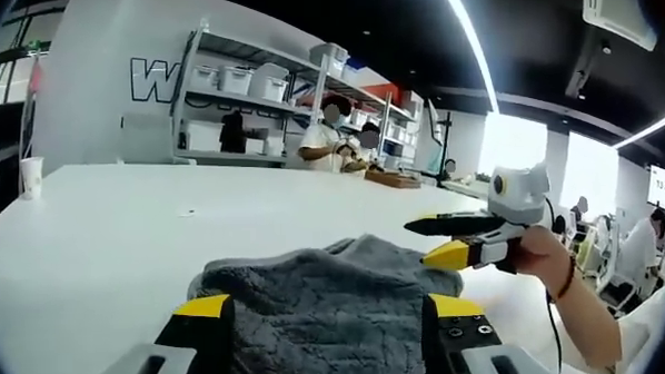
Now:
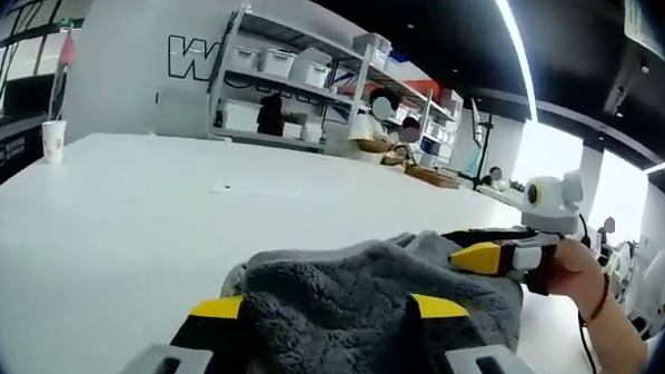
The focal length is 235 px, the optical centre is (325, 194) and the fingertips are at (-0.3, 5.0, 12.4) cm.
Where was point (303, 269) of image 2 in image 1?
[241, 271]
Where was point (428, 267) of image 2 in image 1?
[351, 267]
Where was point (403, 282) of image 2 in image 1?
[326, 280]
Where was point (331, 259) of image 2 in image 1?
[265, 264]
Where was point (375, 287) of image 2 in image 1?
[303, 284]
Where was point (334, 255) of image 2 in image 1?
[270, 261]
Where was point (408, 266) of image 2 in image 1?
[332, 267]
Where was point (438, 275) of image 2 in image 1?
[360, 273]
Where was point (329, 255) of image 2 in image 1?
[266, 261]
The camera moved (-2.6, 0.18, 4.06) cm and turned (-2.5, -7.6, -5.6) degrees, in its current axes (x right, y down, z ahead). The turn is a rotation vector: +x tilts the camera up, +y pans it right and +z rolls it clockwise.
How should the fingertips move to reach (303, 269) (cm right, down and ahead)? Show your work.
Match in image 1: (241, 271)
Lens distortion: too large to triangulate
Depth by eye: about 11.3 cm
Right of the camera = (x - centre x) * depth / focal length = (303 - 325) * 11.3 / 235 = -1.1 cm
Down from the camera = (y - centre y) * depth / focal length = (269 - 194) * 11.3 / 235 = 3.6 cm
From the fingertips = (right, down, depth) - fingertips = (-1.1, 3.6, 11.3) - (-0.3, 5.0, 12.4) = (-0.8, -1.4, -1.1) cm
Between the fingers? maybe
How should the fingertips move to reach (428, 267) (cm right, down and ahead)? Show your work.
Match in image 1: (351, 267)
Lens distortion: too large to triangulate
Depth by eye: about 14.7 cm
Right of the camera: about 7.2 cm
Down from the camera: about 5.1 cm
From the fingertips = (right, down, depth) - fingertips = (7.2, 5.1, 14.7) - (-0.3, 5.0, 12.4) = (7.5, 0.1, 2.3) cm
Between the fingers? no
